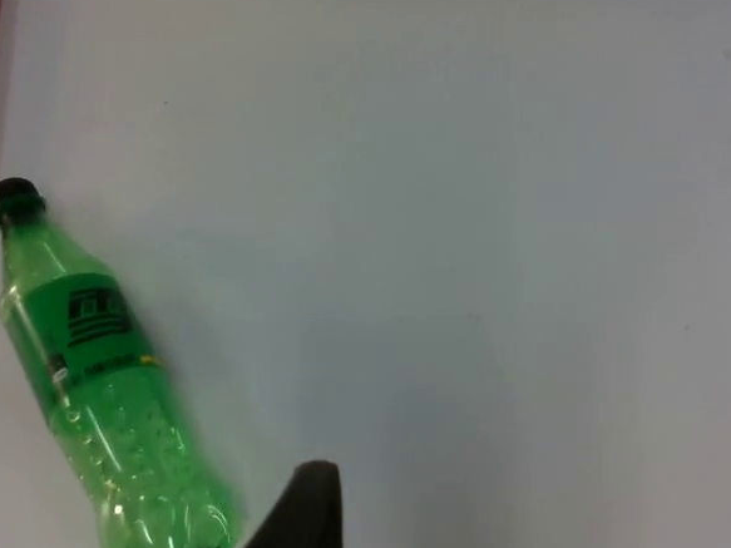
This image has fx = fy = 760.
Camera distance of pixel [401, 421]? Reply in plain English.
The camera sees pixel [401, 421] at a depth of 16.5 in.
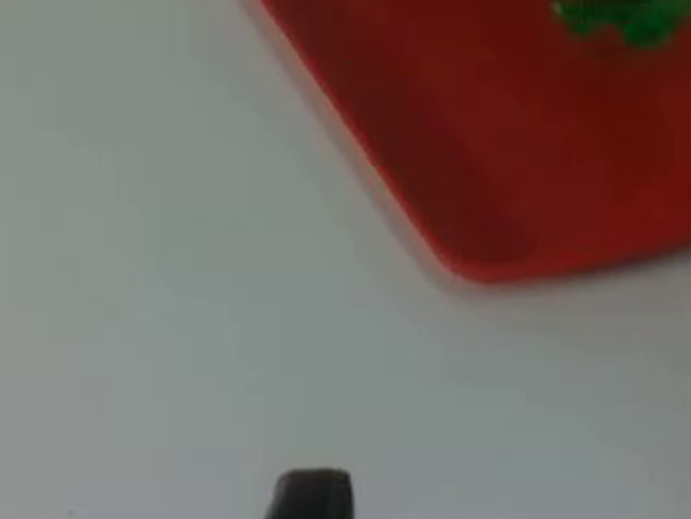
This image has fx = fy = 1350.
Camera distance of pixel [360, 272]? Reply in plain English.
The camera sees pixel [360, 272] at a depth of 19.6 in.
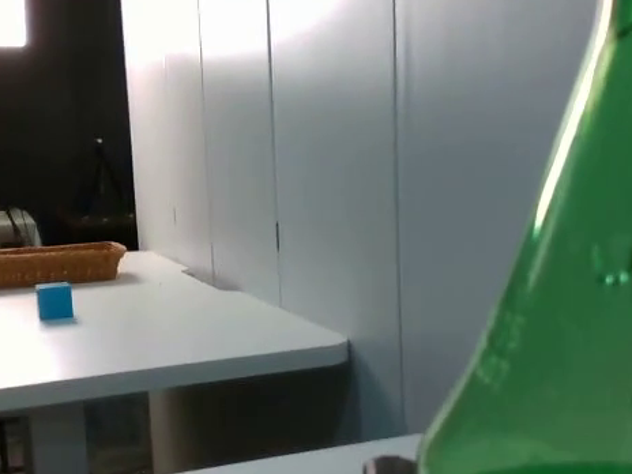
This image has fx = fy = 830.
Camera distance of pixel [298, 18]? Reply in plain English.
The camera sees pixel [298, 18] at a depth of 45.4 in.
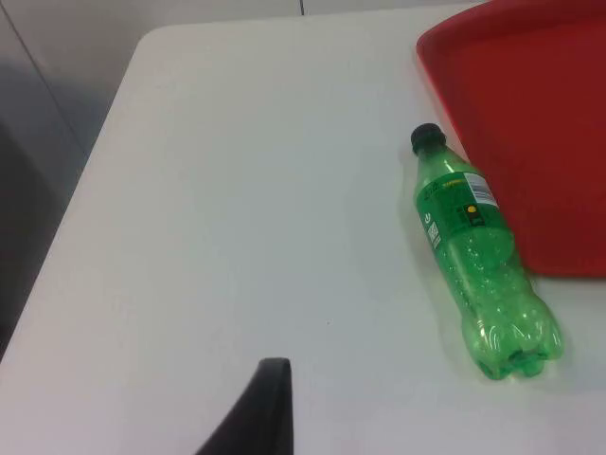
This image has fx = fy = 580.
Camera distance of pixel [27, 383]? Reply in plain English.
The camera sees pixel [27, 383] at a depth of 17.9 in.
